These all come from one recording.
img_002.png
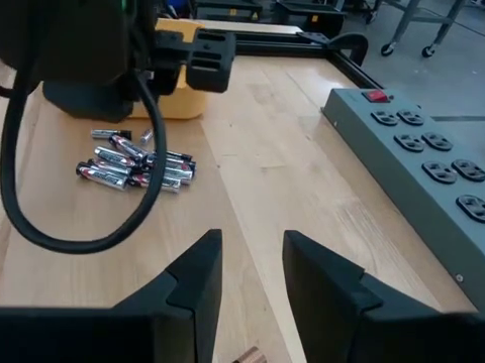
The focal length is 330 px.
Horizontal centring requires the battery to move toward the right.
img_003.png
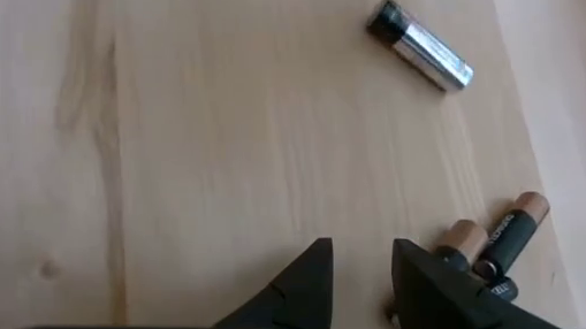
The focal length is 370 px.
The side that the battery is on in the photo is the right.
